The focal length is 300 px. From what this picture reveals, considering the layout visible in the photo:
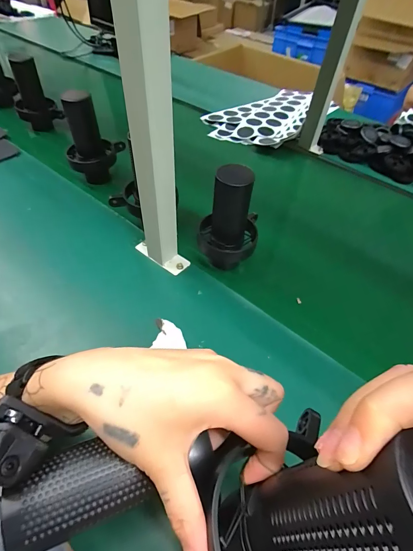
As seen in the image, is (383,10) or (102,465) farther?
(383,10)

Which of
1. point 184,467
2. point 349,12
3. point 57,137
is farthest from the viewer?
point 57,137

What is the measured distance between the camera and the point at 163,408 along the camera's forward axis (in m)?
0.165

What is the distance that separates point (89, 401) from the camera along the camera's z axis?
0.549 ft

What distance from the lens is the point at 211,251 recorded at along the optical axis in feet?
1.555

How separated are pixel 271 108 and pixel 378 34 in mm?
1030

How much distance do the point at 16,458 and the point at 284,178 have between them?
31.24 inches

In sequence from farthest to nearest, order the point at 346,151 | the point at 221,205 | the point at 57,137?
the point at 57,137
the point at 346,151
the point at 221,205

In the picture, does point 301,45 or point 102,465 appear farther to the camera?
point 301,45

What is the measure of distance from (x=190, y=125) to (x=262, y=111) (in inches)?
8.72

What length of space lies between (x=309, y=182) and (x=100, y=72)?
36.76 inches

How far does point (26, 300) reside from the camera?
27.28 inches

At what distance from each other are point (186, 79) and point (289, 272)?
2.668 feet

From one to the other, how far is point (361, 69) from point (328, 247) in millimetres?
1308

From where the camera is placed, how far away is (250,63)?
1.365m

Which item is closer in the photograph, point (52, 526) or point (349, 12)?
point (52, 526)

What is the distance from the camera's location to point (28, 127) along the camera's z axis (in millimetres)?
802

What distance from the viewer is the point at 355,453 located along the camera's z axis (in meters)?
0.106

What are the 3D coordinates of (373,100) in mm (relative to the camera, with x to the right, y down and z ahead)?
(946, -994, 1690)

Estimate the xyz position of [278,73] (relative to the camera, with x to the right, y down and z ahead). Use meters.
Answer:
(0.342, -0.960, 1.417)

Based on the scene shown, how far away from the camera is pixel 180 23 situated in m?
1.787

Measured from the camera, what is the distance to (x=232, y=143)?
81.1cm

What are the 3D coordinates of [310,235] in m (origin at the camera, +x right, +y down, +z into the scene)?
(0.295, -0.114, 0.842)
